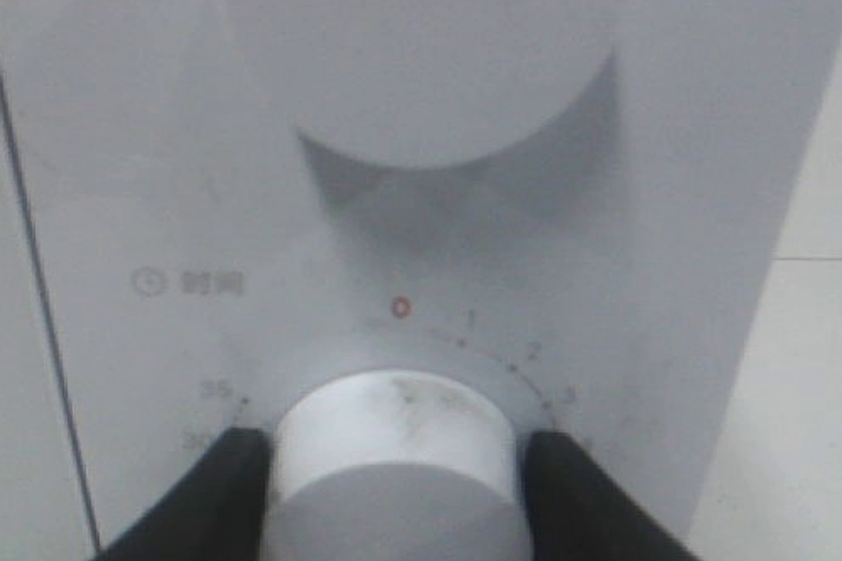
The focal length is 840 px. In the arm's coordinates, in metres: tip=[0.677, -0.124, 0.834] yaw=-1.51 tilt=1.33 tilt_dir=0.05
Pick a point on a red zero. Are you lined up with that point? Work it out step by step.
Red zero: pixel (399, 310)
Spot straight below the gripper: (395, 491)
Offset right in the picture ≈ 0.000 m
Offset up in the picture ≈ 0.006 m
Picture right, in the arm's axes = (cos(yaw), sin(yaw)) = (cos(-1.51), sin(-1.51)) = (0.061, -0.998)
Picture up, in the arm's axes = (-sin(yaw), cos(yaw)) = (0.998, 0.061)
Move = offset right * picture right + offset up * picture up = 0.000 * (0.061, -0.998) + 0.006 * (0.998, 0.061) = (0.006, 0.000) m
Goal = tip + move = (0.677, -0.124) + (0.006, 0.000) = (0.683, -0.124) m
Distance to move = sqrt(0.006^2 + 0.000^2) = 0.006 m
Lined up (within 0.02 m)? 0.006 < 0.02, so yes
